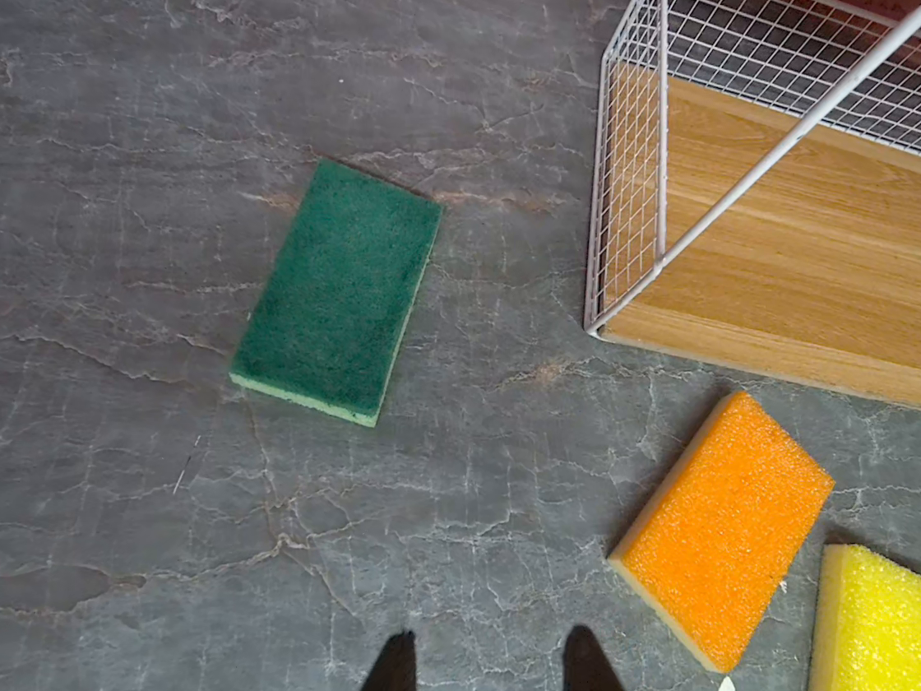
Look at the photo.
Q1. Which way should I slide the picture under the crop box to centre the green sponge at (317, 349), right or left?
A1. right

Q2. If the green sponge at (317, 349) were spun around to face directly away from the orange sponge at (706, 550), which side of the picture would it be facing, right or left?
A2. left

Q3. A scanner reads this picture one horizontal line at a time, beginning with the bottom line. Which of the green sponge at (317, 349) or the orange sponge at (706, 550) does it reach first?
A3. the orange sponge

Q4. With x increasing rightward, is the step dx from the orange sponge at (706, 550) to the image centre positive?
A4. no

